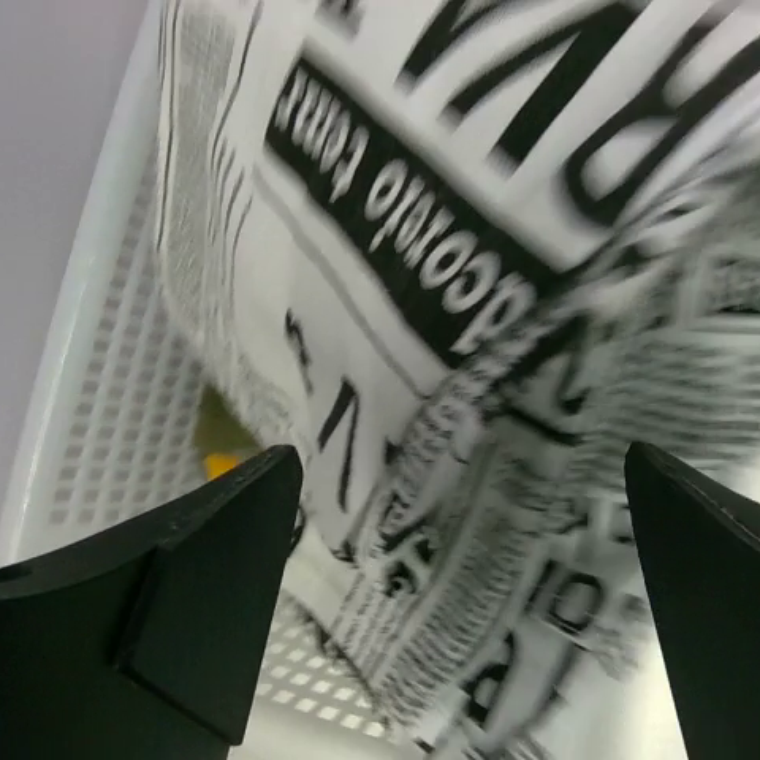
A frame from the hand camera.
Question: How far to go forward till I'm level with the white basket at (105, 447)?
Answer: Close to 83 mm.

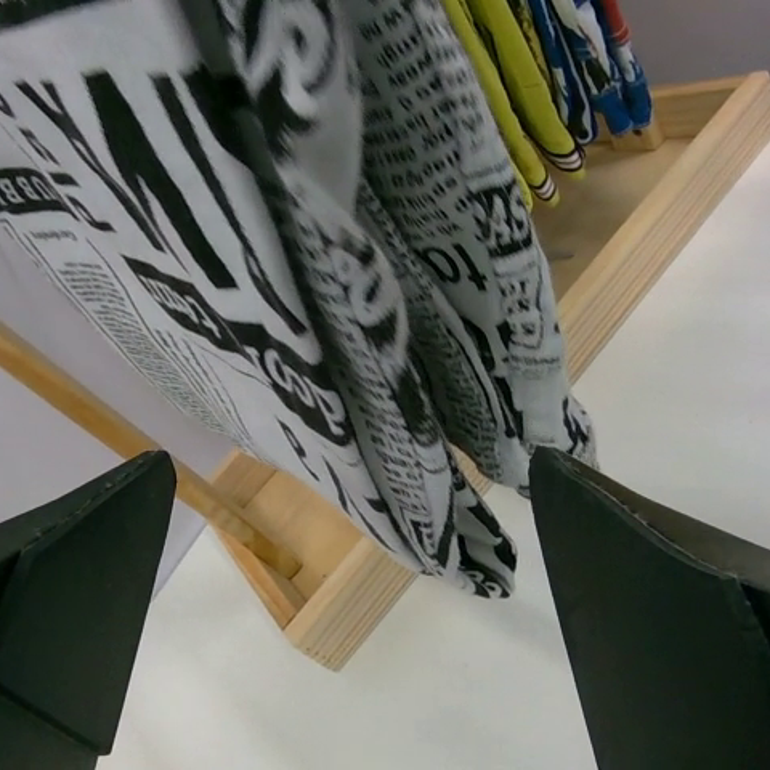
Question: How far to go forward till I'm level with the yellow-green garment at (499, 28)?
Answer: Close to 342 mm.

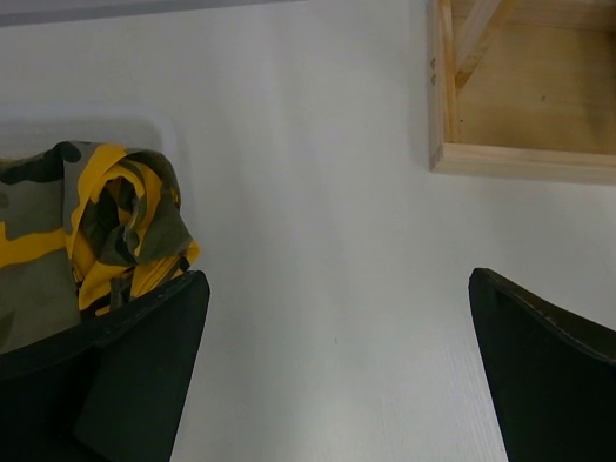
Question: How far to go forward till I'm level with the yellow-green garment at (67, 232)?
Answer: Close to 145 mm.

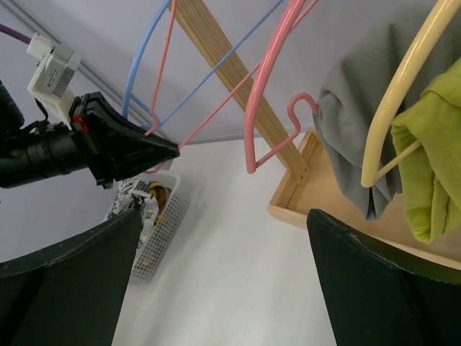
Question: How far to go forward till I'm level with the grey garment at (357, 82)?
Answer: Close to 119 mm.

